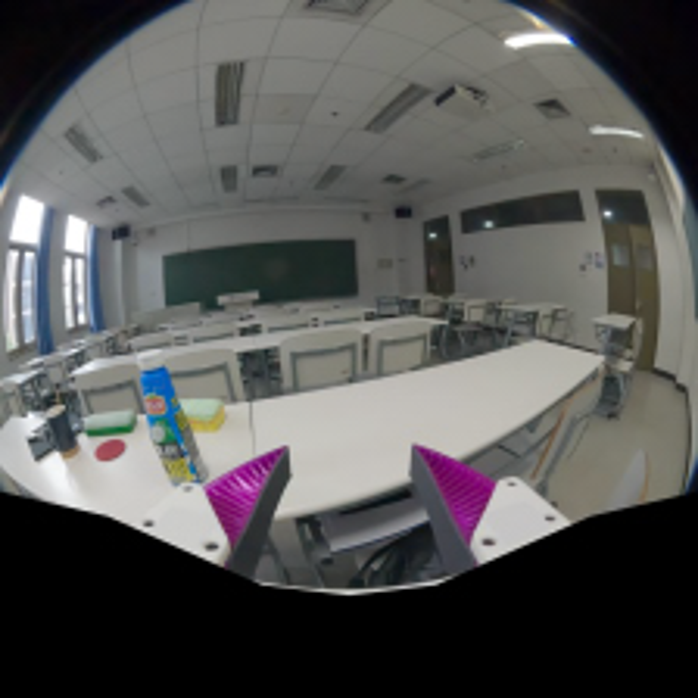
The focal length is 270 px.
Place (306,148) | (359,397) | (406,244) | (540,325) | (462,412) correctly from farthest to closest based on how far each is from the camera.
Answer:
1. (406,244)
2. (306,148)
3. (540,325)
4. (359,397)
5. (462,412)

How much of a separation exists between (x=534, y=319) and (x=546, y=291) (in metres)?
1.783

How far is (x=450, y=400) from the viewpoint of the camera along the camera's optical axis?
0.618 meters

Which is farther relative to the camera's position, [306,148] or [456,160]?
[456,160]

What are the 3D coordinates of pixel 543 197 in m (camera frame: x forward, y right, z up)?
(3.317, 3.481, 2.683)

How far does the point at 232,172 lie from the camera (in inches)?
133.63

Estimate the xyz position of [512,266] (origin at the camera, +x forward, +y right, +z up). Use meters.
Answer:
(4.502, 3.219, 1.605)

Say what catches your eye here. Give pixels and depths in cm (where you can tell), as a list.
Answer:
- panelled ceiling (328, 79)
- dark chalkboard (260, 272): 603.8 cm
- red disc (113, 453)
- long white table (391, 431): 50.6 cm

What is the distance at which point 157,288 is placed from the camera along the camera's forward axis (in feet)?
16.958

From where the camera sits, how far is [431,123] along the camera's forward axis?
2337 mm

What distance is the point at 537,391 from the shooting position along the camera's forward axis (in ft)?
1.981

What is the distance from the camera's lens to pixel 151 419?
11.10 inches

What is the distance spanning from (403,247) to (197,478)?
7.841 meters

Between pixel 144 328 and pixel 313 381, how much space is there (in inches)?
160.54

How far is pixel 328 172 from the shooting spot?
4073 mm

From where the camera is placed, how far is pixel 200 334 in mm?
2050

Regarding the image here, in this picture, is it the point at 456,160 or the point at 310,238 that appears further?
the point at 310,238

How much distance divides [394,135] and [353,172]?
5.082ft
